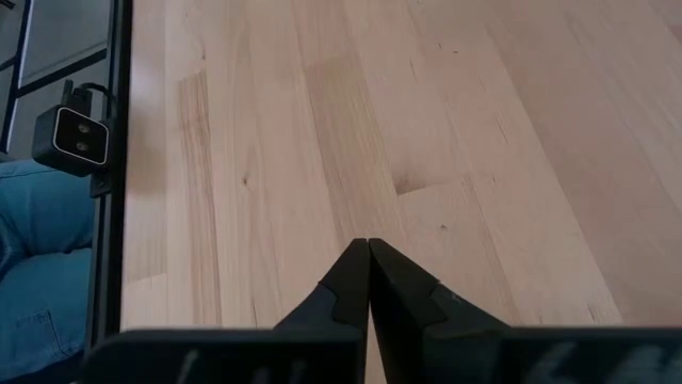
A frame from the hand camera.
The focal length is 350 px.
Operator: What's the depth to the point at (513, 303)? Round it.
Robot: 19 cm.
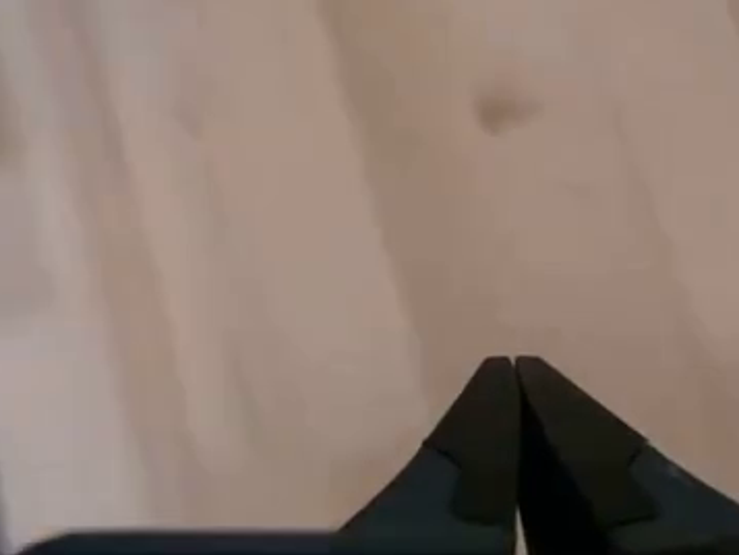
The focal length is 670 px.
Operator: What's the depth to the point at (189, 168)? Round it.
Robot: 28 cm.
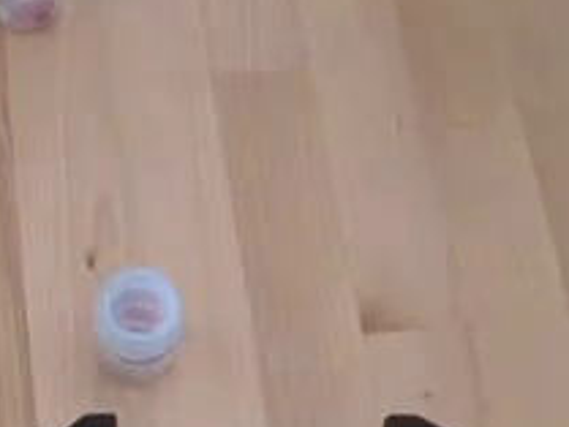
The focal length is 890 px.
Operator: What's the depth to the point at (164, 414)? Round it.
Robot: 35 cm.
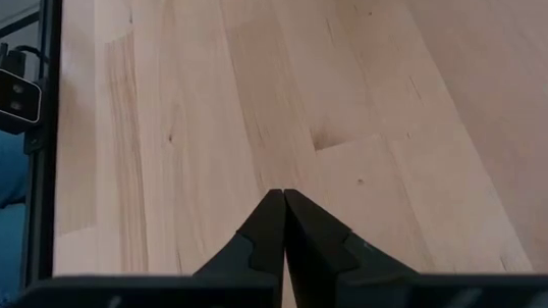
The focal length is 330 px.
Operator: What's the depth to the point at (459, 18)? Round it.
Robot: 23 cm.
